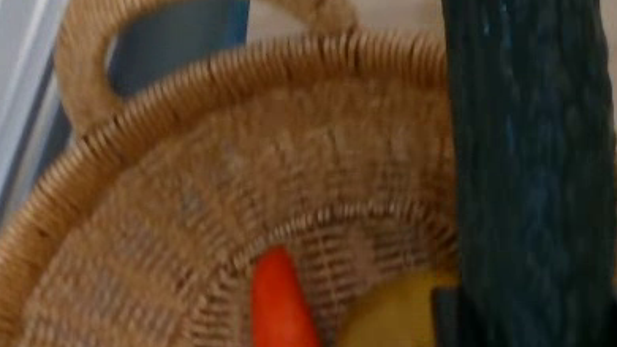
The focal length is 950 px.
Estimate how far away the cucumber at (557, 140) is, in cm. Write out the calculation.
Actual size ~ 2.6 cm
Edge pixels: (454, 148), (614, 136)
Size in the image = sqrt((614 - 454)**2 + (148 - 136)**2) = 160 px
Depth = focal length * actual size / size in the image = 950 * 2.6 / 160 = 15.4 cm
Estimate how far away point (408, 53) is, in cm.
31.7
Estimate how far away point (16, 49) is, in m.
0.464
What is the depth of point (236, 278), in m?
0.378
